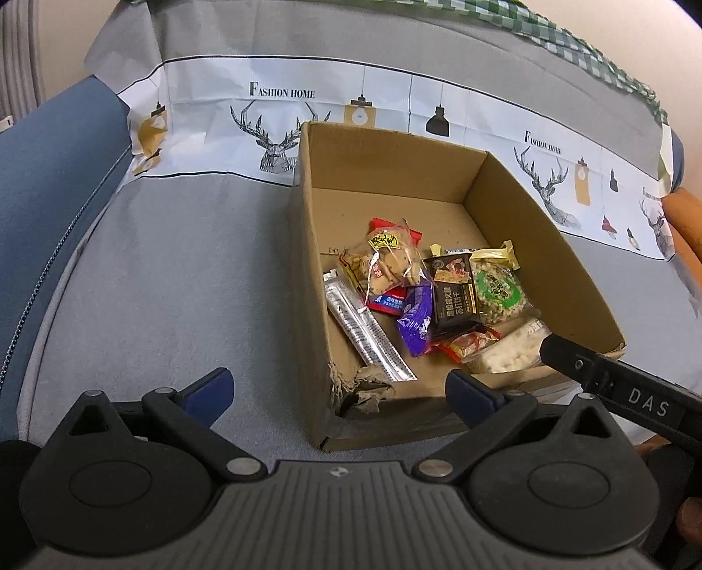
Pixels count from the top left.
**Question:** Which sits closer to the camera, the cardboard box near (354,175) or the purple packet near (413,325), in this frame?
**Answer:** The closer one is the purple packet.

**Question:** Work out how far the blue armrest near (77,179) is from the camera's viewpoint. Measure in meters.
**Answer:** The blue armrest near (77,179) sits about 0.306 m away.

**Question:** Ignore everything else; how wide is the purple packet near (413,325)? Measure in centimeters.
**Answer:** Approximately 2.8 cm.

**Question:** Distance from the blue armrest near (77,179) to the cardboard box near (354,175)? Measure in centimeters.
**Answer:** Somewhere around 38.9 cm.

